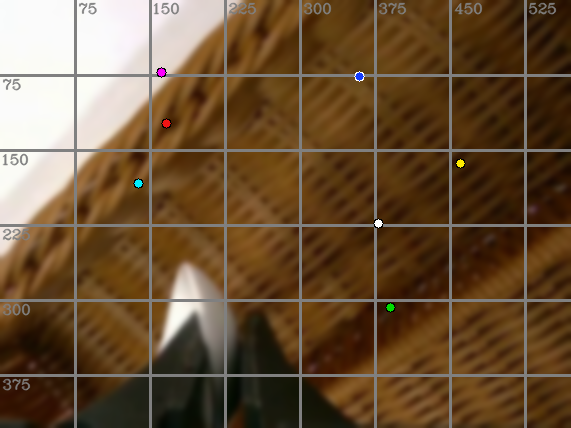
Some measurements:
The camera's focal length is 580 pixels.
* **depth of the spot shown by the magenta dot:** 0.231 m
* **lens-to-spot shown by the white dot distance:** 0.216 m
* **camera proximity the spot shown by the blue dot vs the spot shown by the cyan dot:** the spot shown by the cyan dot
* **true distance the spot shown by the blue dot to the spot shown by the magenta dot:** 0.078 m
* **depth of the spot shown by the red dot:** 0.173 m
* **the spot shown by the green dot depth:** 0.202 m
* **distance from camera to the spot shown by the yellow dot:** 0.208 m
